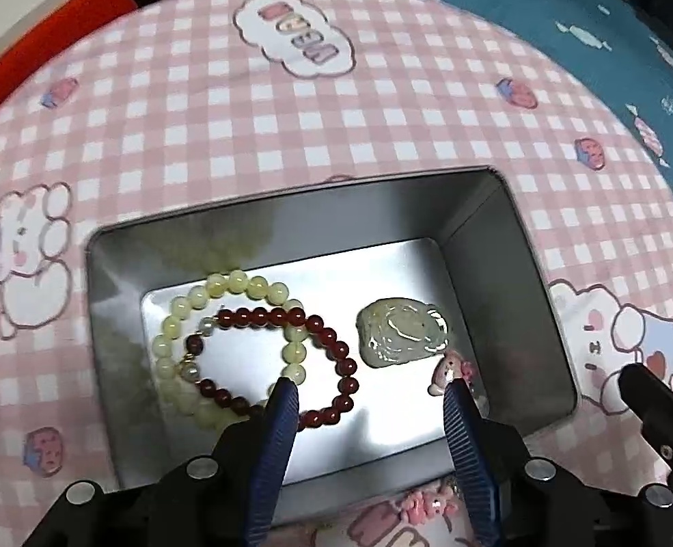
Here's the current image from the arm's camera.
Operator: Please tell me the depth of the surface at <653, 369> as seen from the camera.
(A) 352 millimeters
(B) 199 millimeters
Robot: (B) 199 millimeters
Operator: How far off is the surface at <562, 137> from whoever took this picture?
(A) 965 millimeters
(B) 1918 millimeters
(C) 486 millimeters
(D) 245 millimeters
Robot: (D) 245 millimeters
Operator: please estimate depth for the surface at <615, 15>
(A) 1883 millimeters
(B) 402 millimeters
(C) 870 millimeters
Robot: (C) 870 millimeters
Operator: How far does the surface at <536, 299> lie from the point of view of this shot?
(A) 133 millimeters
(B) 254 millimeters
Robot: (A) 133 millimeters
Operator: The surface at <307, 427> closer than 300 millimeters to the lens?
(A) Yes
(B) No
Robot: (A) Yes
